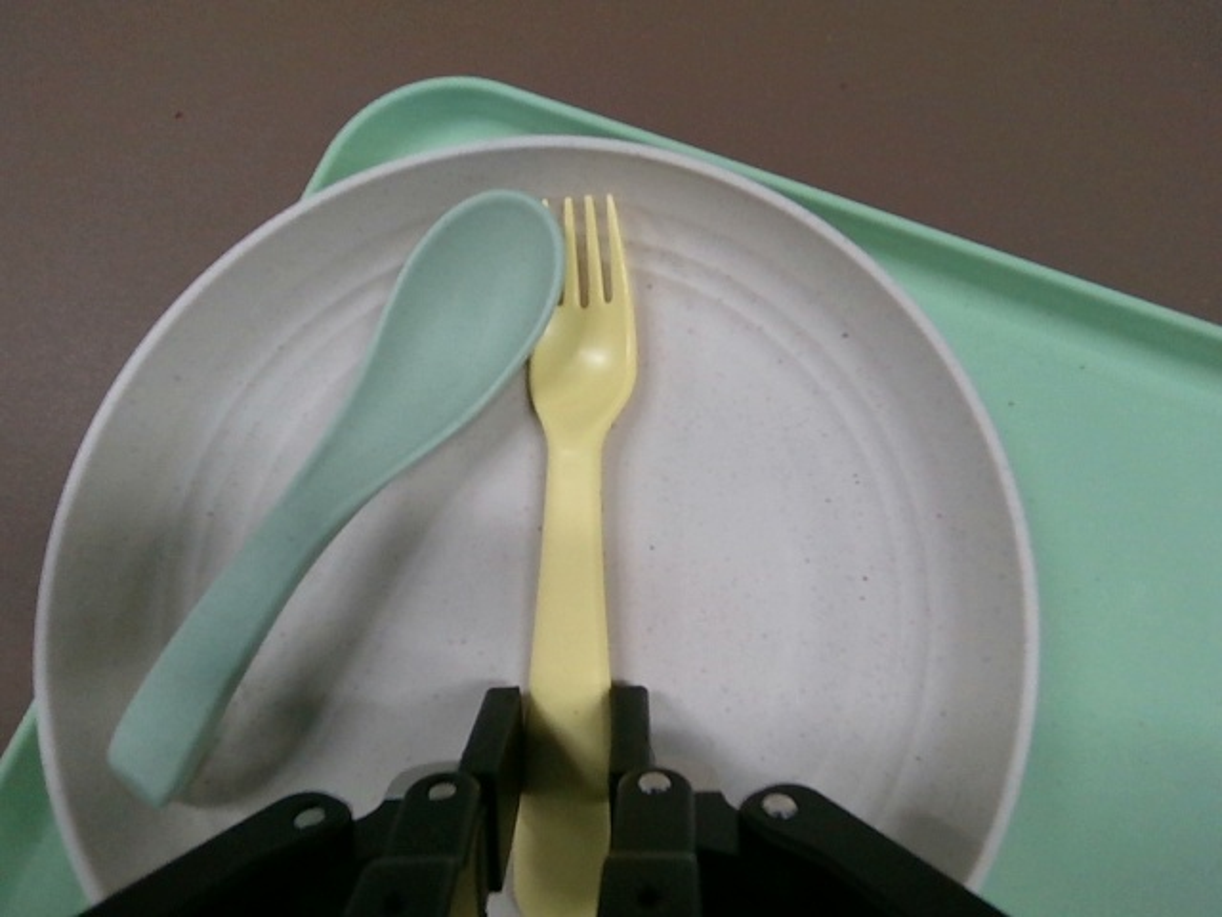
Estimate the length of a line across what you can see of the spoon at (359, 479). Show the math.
True span ≈ 14.2 cm
Edge pixels: (155, 804), (534, 201)
Apparent span = √((534 - 155)² + (804 - 201)²) = 712 px
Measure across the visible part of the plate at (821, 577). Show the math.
True span ≈ 19.4 cm
Edge pixels: (55, 521), (1020, 508)
Apparent span = √((1020 - 55)² + (521 - 508)²) = 965 px
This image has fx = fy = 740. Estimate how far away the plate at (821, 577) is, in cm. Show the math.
Depth = focal length · true span / apparent span = 740 · 19.4 / 965 = 14.9 cm
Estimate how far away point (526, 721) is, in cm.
14.6
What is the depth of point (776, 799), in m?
0.111
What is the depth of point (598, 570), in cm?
15.8
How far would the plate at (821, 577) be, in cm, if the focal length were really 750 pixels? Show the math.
Depth = focal length · true span / apparent span = 750 · 19.4 / 965 = 15.1 cm
